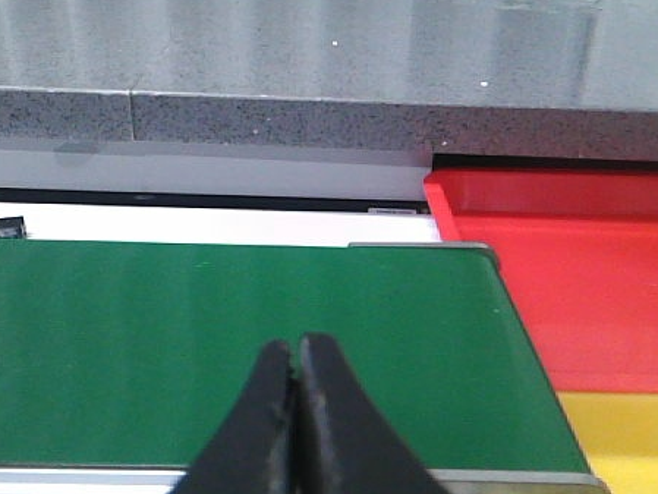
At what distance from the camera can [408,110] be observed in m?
0.512

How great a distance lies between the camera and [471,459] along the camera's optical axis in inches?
10.18

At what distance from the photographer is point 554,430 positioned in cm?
27.3

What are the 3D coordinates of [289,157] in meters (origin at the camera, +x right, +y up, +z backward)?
(-0.030, 0.068, -0.547)

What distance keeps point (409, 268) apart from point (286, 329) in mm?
79

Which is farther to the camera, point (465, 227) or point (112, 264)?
point (465, 227)

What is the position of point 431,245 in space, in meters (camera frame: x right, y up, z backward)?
(0.053, 0.001, -0.380)

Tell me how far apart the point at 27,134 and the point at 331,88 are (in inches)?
8.94

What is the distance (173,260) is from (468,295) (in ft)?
0.475

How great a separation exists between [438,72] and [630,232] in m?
0.188

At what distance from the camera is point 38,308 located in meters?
0.320

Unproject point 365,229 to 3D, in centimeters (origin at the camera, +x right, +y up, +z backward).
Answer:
(2.7, 1.3, -54.3)

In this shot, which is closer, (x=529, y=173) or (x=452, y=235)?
(x=452, y=235)

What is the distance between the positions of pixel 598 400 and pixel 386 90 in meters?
0.275

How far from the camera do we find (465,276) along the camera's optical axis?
359 millimetres

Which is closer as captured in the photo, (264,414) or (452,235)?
(264,414)

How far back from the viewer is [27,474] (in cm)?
24.5

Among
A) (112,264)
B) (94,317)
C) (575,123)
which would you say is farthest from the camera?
(575,123)

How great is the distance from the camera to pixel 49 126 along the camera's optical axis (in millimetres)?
515

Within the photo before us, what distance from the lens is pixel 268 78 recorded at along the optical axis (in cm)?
54.5

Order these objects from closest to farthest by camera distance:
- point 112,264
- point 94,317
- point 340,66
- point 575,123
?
point 94,317
point 112,264
point 575,123
point 340,66

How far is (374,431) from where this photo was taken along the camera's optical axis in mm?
86
